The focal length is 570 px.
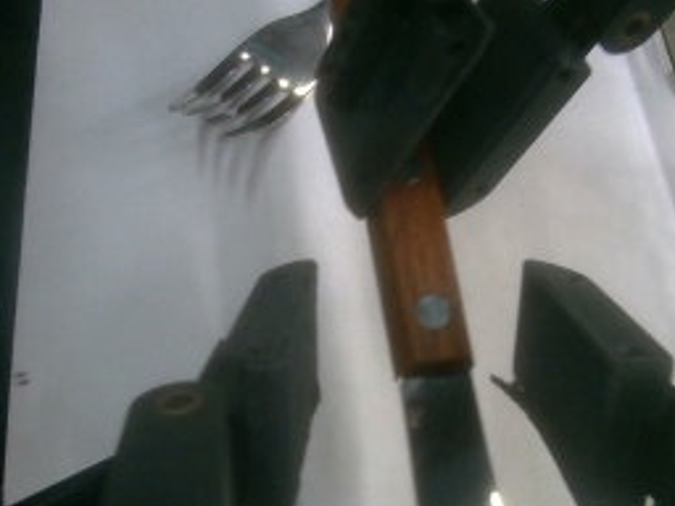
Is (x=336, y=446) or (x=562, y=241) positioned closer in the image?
(x=336, y=446)

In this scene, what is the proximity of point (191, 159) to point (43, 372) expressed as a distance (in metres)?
0.06

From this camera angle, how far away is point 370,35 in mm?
83

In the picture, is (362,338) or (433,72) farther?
(362,338)

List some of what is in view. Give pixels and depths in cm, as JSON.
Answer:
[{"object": "shiny steel blade", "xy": [454, 491], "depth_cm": 8.5}, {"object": "metal fork", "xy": [259, 69], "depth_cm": 16.9}]

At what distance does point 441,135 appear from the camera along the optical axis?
0.346ft

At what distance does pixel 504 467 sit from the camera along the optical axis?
0.502ft

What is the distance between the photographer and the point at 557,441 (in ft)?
0.28

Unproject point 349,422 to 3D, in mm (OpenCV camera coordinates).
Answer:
(3, 43, 142)

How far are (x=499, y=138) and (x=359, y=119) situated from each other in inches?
0.94

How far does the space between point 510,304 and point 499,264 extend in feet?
0.04

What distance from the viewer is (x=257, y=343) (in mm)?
75

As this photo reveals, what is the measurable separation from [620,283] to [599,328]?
0.13m

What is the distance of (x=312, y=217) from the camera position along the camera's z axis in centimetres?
15.9

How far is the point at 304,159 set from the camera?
0.542 feet

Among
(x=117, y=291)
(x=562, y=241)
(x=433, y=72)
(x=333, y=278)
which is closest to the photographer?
(x=433, y=72)

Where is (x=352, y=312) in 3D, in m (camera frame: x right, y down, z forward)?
(0.004, 0.016, 0.153)

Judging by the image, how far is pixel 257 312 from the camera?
0.08m
